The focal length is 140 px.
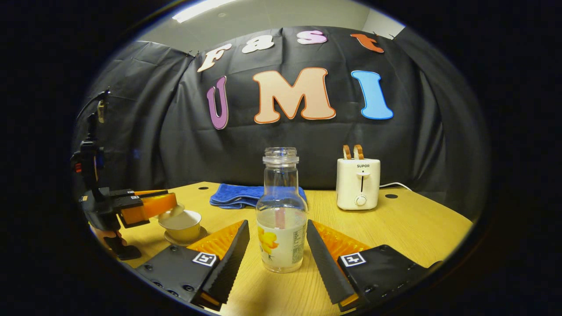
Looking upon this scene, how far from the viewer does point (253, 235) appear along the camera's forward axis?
0.819 ft

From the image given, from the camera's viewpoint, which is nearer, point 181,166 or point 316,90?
point 316,90

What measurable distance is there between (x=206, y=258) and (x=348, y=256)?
0.093 m

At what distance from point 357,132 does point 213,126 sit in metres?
0.733

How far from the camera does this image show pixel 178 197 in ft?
1.491

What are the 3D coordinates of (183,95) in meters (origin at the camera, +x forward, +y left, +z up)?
(0.758, 0.735, 0.573)

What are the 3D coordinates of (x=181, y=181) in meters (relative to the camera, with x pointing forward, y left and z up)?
(0.812, 0.698, -0.152)

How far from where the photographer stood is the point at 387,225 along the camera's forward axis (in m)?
0.218

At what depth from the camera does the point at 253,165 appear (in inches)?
26.61

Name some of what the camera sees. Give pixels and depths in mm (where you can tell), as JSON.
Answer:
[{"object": "bottle", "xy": [281, 210], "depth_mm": 127}, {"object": "table", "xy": [417, 228]}]

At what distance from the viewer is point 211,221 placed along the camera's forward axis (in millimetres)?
298

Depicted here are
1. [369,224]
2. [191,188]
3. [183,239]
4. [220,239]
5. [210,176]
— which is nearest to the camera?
[220,239]

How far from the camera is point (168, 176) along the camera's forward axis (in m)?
0.754

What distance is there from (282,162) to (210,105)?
2.611 ft

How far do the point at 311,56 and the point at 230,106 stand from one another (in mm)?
532

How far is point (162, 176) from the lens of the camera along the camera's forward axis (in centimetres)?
71.0

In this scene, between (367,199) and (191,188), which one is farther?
(191,188)

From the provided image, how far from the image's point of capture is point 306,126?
1.861 ft
